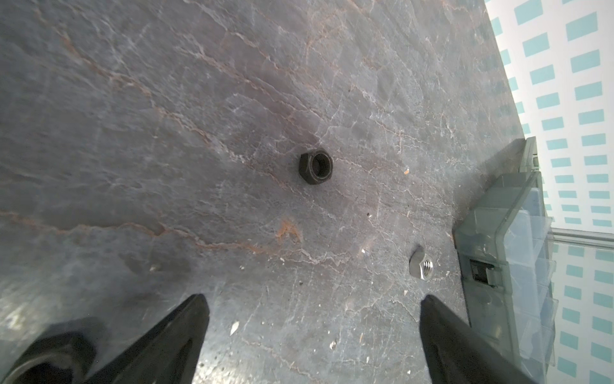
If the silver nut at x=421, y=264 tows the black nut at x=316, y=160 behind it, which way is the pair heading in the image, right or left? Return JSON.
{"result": "right"}
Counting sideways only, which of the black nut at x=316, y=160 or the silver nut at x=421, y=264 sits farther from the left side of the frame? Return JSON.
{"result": "the silver nut"}
